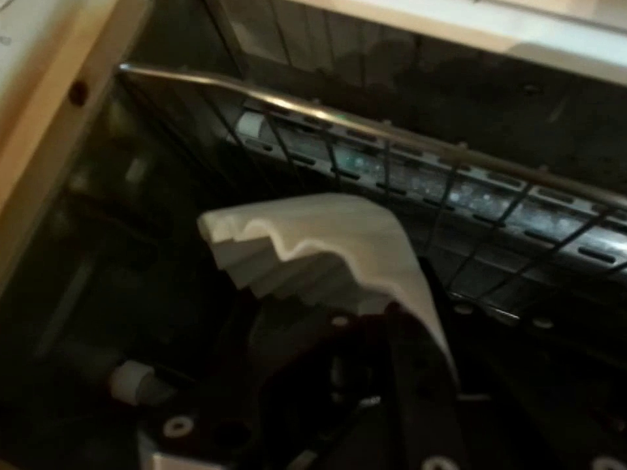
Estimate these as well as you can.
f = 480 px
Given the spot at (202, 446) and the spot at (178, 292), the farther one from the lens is the spot at (178, 292).
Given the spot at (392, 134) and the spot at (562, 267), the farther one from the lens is the spot at (562, 267).
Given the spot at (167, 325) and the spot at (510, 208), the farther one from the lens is the spot at (167, 325).
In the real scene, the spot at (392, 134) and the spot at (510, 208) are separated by 10.4 centimetres, point to point.
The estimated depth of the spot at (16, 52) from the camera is 13.6 centimetres.
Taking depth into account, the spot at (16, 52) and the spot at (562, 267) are 22.7 centimetres apart.
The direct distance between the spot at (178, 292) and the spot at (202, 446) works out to 16.7 centimetres.
